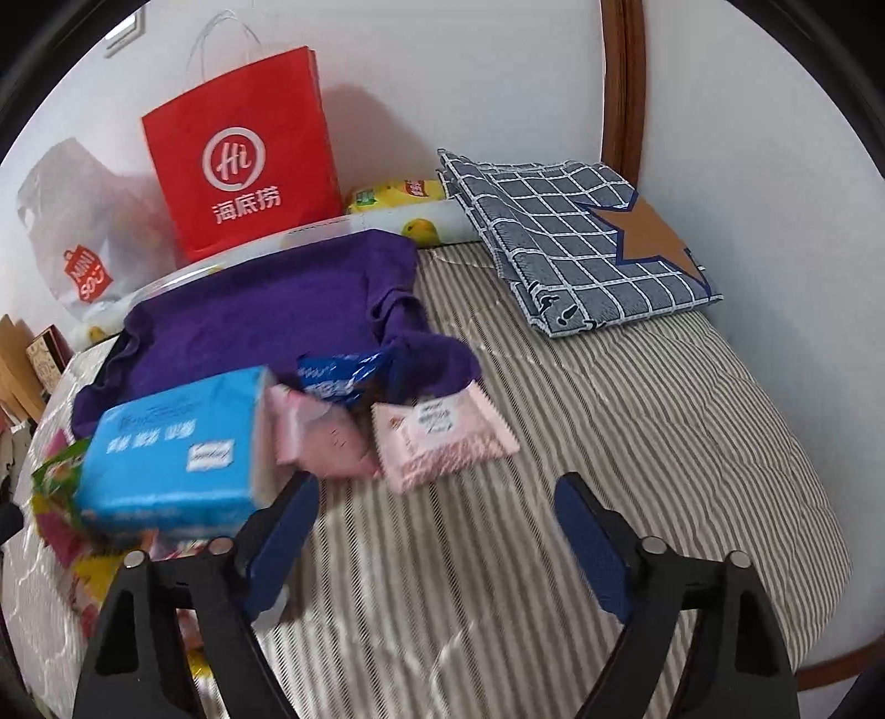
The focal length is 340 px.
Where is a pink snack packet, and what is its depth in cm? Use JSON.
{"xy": [435, 438], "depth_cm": 18.9}
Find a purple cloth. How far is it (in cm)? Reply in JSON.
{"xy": [339, 295], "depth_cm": 30.8}
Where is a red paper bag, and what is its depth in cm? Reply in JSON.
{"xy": [241, 151], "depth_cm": 27.7}
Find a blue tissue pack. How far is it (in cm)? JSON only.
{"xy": [182, 463], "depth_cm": 13.2}
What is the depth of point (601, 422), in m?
0.21
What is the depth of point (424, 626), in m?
0.13
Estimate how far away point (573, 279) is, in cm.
27.0
